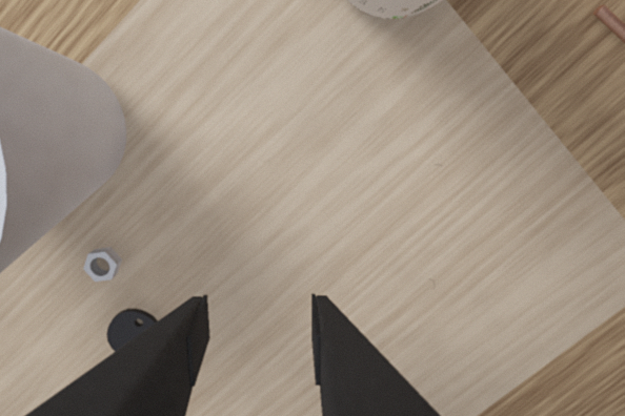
Q1. What's the approach-axis offset to the nut from the fingertips, in m?
A1. 0.059

Q2. How far past the fingertips, in the pointing direction, is point 115,323, in m?
A2. 0.059

Q3. Please check if the fingers are aligned to point 115,323 within 0.04 meters.
A3. No

Q4. How far am I from point 52,315, measured at the fingertips, in m?
A4. 0.123

Q5. Find: distance between gripper tips and the cup. Report lengths in m.
A5. 0.079

Q6. To point the jaws dead-on at point 259,98, how much should they move horizontally and vertically in the gripper's own frame, in m?
A6. 0.003 left, 0.064 up

Q7. Could you work out how far sideways the hand must move to line up with the nut, in m?
A7. 0.075 left

